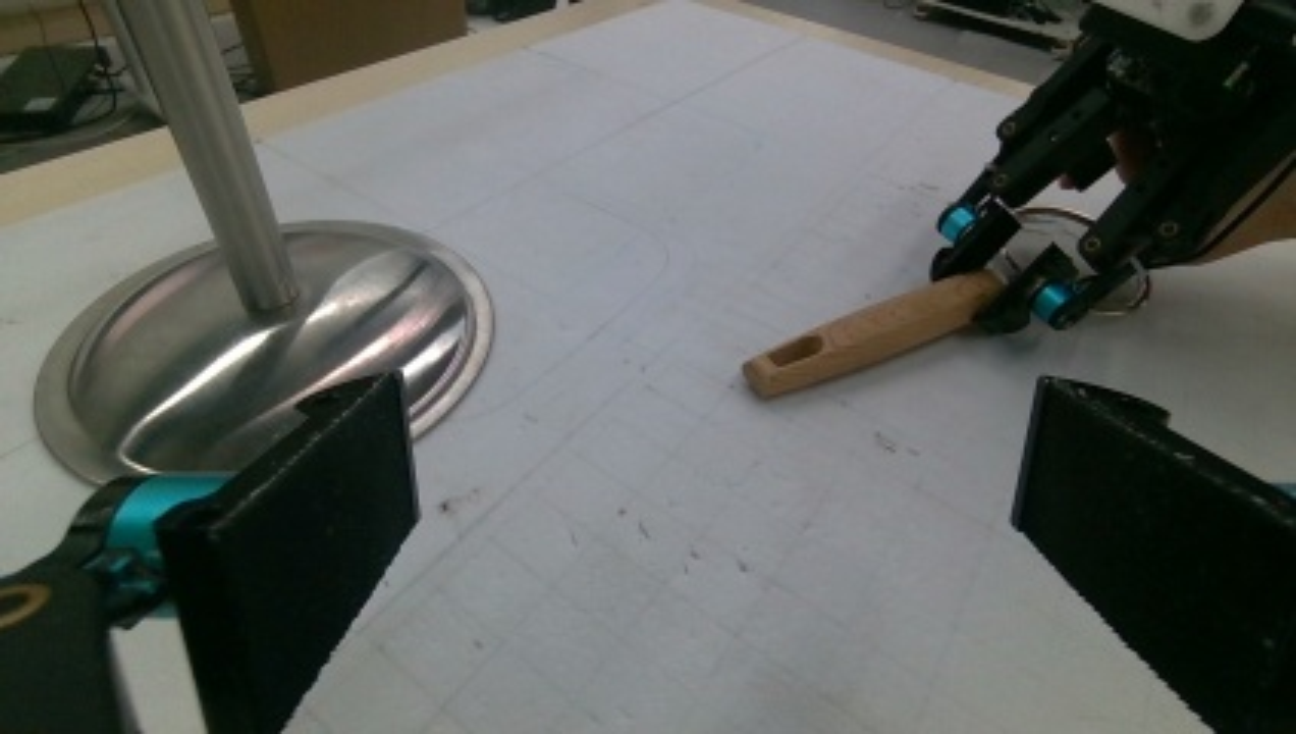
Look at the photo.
The wooden handle at x=924, y=313 is roughly 2.0 cm across.
